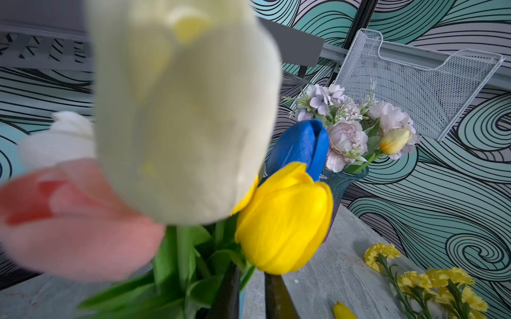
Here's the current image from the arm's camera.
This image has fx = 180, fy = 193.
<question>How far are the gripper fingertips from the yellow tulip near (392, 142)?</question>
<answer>32.2 cm</answer>
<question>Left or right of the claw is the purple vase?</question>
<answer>right</answer>
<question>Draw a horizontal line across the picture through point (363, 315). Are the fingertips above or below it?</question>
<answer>above</answer>
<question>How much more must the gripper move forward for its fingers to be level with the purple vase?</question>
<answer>22.4 cm</answer>
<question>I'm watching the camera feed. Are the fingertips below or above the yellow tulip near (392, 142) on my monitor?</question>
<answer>below</answer>
